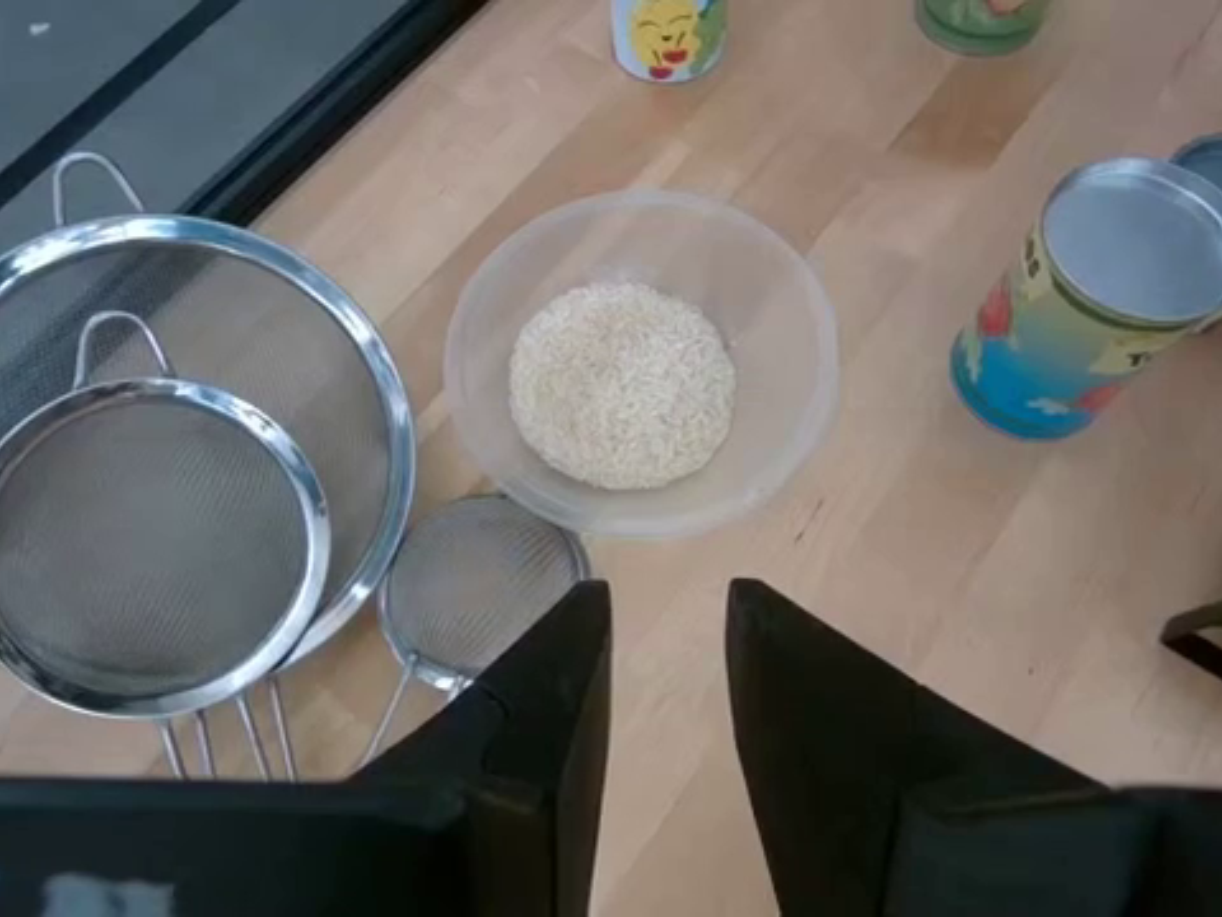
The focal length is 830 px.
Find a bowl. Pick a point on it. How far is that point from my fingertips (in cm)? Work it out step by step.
Where the fingertips would meet: pixel (664, 611), depth ~ 11.0 cm
Bowl: pixel (637, 365), depth ~ 36.7 cm
Ahead = object depth - fingertip depth = 36.7 - 11.0 = 25.7 cm
Right of the fingertips ~ 1.2 cm
Down from the fingertips ~ -6.4 cm
Total distance = sqrt(ahead**2 + right**2 + down**2) = sqrt(25.7**2 + 1.2**2 + (-6.4)**2) = 26.5 cm
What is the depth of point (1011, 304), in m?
0.311
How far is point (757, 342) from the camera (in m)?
0.364
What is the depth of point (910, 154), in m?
0.419
